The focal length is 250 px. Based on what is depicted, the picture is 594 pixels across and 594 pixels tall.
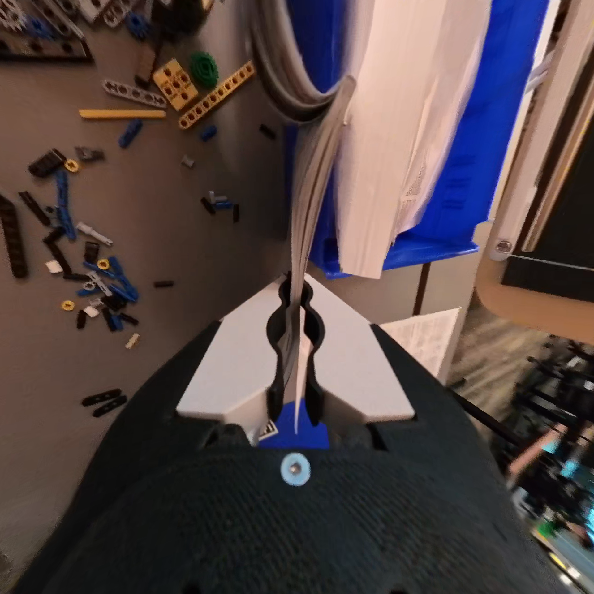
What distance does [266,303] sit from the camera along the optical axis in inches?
4.15

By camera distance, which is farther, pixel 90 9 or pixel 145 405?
pixel 90 9

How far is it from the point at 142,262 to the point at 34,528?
31.3 centimetres

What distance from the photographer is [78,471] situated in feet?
0.870

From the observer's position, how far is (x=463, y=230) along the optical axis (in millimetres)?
293

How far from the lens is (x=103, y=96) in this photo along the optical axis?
18.0 centimetres

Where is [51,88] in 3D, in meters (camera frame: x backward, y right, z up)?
(-0.167, -0.165, 0.140)

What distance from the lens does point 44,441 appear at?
0.240 meters

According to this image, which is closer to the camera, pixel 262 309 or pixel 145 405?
pixel 145 405

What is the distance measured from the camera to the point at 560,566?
3.287 metres

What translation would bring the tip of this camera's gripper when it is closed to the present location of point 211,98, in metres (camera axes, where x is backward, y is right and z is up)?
(-0.056, -0.071, 0.152)

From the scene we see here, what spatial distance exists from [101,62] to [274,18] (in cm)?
17.4

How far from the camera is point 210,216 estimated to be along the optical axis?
24.0 cm

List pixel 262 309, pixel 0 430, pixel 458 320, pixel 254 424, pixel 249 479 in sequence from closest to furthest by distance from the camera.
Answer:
pixel 249 479, pixel 254 424, pixel 262 309, pixel 0 430, pixel 458 320

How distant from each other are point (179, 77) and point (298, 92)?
156 mm

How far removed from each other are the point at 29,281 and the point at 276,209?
21.7 centimetres

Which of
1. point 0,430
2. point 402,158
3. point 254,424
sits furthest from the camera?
point 0,430

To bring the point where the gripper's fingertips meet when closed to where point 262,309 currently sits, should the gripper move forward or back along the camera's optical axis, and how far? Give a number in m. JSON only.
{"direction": "back", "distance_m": 0.051}

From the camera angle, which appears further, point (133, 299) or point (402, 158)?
point (133, 299)

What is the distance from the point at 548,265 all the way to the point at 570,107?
127 millimetres

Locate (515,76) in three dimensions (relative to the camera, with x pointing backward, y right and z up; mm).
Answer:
(-231, 202, 204)

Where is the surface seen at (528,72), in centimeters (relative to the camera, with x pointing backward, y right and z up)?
(-22.5, 20.9, 20.2)

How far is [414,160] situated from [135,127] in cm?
22.1

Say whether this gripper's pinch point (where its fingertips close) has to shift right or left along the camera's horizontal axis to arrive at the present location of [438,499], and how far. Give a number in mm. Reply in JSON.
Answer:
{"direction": "right", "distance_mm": 26}

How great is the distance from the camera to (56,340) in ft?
0.711

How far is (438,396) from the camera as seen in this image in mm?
68

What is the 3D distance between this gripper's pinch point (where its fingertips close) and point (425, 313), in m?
0.396
